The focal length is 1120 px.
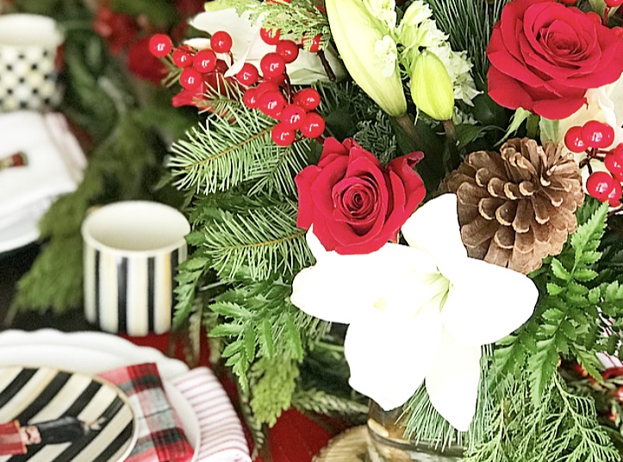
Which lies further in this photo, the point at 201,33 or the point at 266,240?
the point at 201,33

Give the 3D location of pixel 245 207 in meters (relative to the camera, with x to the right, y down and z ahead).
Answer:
(-0.04, -0.01, 0.66)

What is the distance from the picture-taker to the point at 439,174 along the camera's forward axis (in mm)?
623

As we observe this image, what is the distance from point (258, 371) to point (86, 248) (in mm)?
211

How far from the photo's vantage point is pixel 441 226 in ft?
1.78

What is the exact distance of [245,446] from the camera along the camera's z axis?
30.8 inches

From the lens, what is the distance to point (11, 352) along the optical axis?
2.90 ft

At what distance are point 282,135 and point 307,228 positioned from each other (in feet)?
0.21

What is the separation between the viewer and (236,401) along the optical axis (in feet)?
2.83

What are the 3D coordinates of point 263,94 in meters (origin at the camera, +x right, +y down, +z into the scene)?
(-0.03, -0.07, 0.59)

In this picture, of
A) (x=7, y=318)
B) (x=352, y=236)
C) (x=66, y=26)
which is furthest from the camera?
(x=66, y=26)

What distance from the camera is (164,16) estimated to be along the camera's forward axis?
115 cm

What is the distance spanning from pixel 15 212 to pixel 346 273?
0.56 meters

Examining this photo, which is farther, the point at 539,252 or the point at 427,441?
the point at 427,441

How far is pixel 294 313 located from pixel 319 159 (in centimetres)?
9

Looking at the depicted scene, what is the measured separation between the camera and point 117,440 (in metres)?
0.78

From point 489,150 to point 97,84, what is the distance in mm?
706

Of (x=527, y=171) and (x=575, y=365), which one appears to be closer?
(x=527, y=171)

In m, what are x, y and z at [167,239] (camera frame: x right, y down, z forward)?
(-0.12, 0.01, 0.95)

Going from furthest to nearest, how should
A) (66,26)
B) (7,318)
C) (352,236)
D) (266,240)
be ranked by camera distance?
(66,26) → (7,318) → (266,240) → (352,236)

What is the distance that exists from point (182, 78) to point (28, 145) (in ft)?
1.80

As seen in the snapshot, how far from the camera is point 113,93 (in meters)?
1.21

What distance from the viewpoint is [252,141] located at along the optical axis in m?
0.65
